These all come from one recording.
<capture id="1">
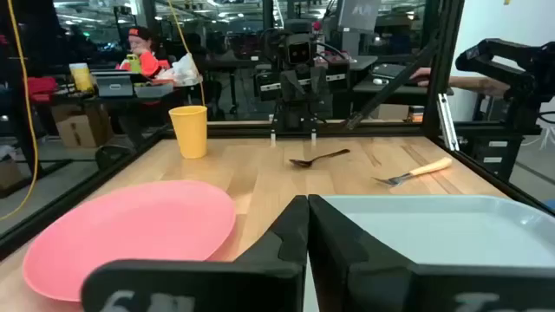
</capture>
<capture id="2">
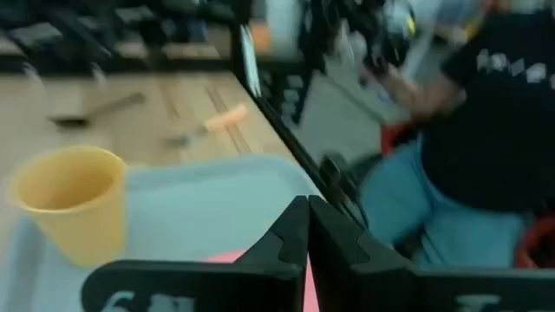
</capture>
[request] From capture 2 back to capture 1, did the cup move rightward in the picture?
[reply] yes
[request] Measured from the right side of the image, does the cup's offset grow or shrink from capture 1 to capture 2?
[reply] grow
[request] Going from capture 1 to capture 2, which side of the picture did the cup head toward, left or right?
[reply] left
